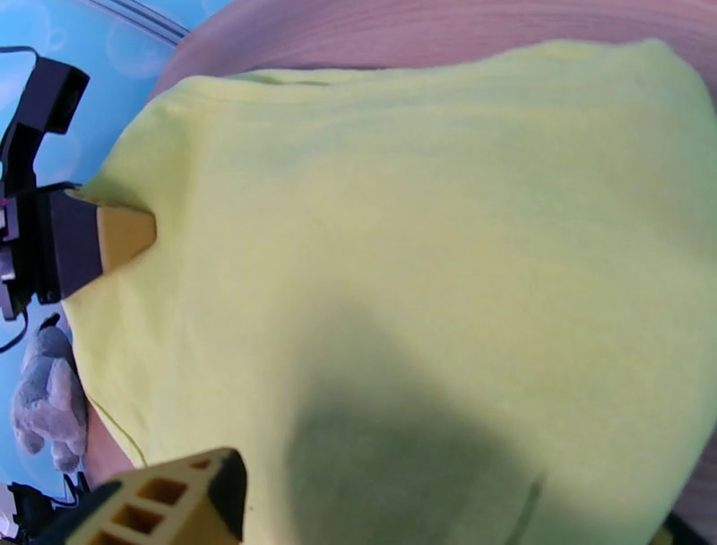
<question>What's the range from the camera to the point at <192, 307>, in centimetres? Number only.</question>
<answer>18.6</answer>
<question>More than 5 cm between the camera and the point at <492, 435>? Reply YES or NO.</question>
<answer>YES</answer>
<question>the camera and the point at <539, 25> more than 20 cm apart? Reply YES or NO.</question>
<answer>NO</answer>
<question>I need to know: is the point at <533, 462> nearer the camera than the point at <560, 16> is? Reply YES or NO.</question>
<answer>YES</answer>
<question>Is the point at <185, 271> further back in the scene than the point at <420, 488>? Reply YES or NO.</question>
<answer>YES</answer>
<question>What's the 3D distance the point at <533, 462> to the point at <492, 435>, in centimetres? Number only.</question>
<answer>2.0</answer>
